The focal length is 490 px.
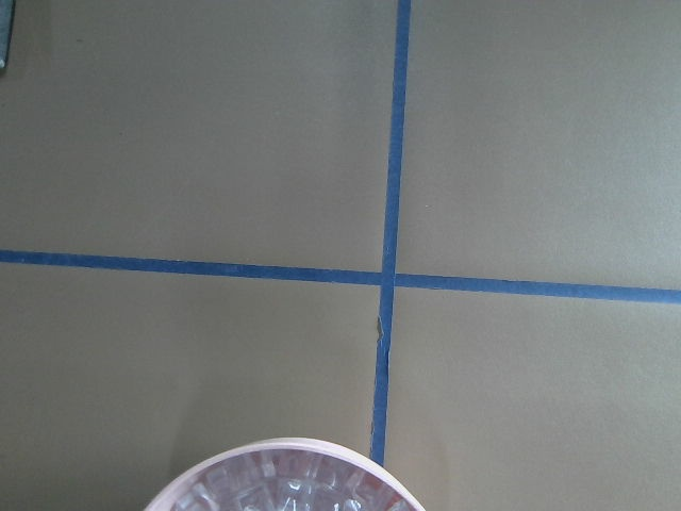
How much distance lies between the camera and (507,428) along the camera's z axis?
1.188 feet

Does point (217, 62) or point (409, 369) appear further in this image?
point (217, 62)

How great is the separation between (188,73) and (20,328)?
0.241 m

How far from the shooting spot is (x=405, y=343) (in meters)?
0.370

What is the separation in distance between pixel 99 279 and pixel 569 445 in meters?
0.377

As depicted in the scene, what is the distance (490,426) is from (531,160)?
0.202 meters

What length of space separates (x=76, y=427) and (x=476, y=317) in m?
0.317

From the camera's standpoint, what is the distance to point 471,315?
369 mm

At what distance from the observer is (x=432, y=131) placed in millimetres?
381

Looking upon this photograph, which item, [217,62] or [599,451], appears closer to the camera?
[599,451]

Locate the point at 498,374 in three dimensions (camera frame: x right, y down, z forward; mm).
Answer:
(116, 89, 365)

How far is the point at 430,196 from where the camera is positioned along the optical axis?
37.7 cm

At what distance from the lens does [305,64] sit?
0.390 meters

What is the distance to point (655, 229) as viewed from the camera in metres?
0.367

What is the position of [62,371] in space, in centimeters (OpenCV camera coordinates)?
(-21.7, 9.1, 38.2)

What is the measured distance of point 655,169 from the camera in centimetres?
37.0

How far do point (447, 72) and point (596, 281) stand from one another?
0.195m

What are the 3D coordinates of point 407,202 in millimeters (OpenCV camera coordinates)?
(50, -39, 378)

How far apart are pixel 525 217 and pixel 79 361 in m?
0.360

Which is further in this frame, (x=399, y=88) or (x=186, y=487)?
(x=399, y=88)

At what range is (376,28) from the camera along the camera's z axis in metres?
0.389
